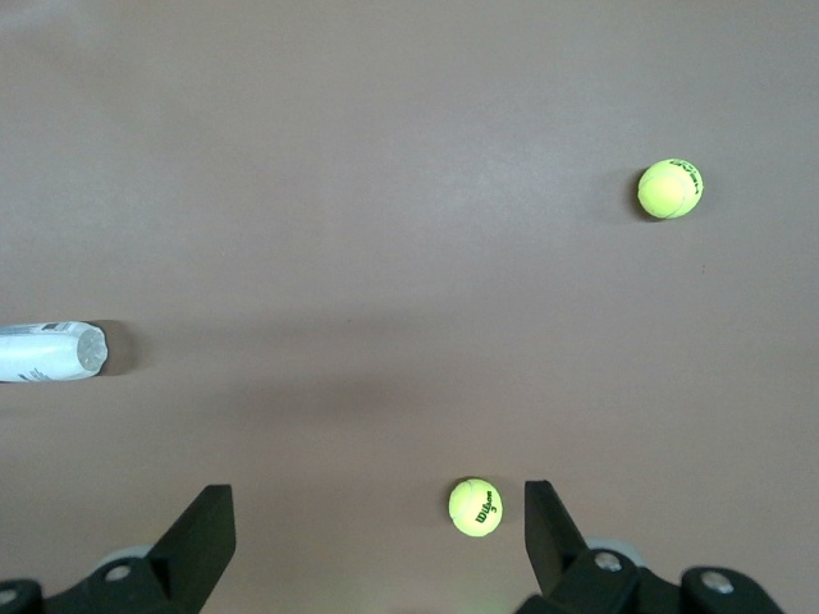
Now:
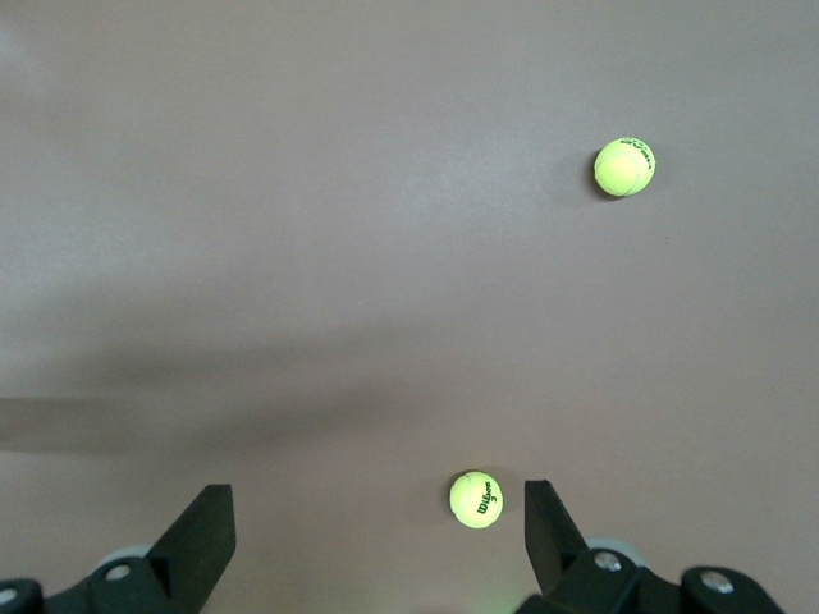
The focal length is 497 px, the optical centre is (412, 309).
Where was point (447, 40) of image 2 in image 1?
[504, 38]
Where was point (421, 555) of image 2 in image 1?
[413, 555]
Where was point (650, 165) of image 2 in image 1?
[698, 190]
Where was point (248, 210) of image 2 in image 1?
[282, 188]
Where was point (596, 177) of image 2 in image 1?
[640, 195]
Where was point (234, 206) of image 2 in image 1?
[268, 183]
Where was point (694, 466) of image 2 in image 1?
[700, 501]
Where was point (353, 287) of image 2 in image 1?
[378, 278]
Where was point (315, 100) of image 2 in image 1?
[362, 84]
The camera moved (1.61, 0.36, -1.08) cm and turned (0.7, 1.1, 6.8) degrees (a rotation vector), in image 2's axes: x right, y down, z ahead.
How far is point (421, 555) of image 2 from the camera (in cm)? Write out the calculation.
In image 1: (413, 555)
Lens distortion: small
Corrected for the turn = (413, 555) rotated by (-0.7, -1.1, -6.8) degrees = (433, 561)
Shift in x = 433 - 421 = 12 px
Pixels from centre = 433 - 412 = 21 px
Depth = (focal length * move right - pixels from centre * move ahead) / shift = (497 * 1.61 - 21 * (-1.08)) / 12 = (800.17 - (-22.68)) / 12 = 822.85 / 12 = 68.6 cm
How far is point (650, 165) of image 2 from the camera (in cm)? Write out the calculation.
In image 1: (698, 190)
Lens distortion: small
Corrected for the turn = (698, 190) rotated by (-0.7, -1.1, -6.8) degrees = (669, 166)
Shift in x = 669 - 650 = 19 px
Pixels from centre = 669 - 412 = 257 px
Depth = (focal length * move right - pixels from centre * move ahead) / shift = (497 * 1.61 - 257 * (-1.08)) / 19 = (800.17 - (-277.56)) / 19 = 1077.73 / 19 = 56.7 cm
